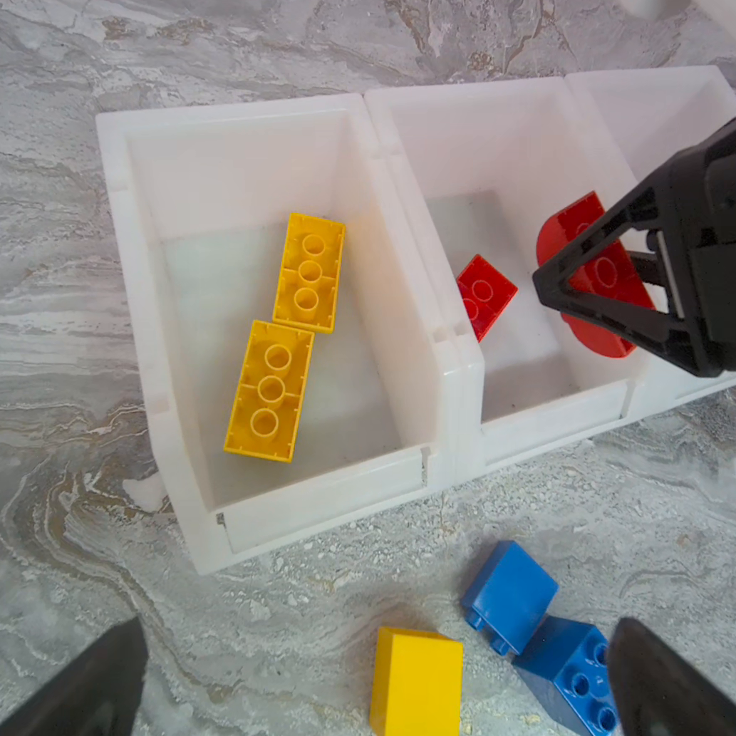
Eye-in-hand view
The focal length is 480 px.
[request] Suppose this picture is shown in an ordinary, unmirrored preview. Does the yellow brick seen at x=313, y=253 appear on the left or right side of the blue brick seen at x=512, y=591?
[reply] Left
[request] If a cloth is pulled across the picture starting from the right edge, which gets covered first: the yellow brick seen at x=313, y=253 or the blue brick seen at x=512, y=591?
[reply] The blue brick
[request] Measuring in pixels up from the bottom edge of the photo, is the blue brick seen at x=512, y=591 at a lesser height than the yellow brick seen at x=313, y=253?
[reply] Yes
